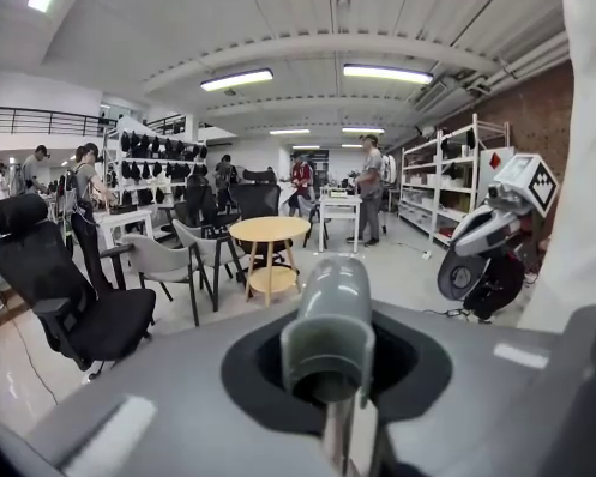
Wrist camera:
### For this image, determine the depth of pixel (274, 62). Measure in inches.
75.1 inches

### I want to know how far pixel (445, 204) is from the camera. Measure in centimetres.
251.6 centimetres

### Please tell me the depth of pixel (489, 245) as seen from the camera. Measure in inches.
6.5 inches

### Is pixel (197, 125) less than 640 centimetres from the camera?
Yes

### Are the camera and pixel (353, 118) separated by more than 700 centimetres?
No

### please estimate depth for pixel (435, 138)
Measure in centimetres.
247.3 centimetres

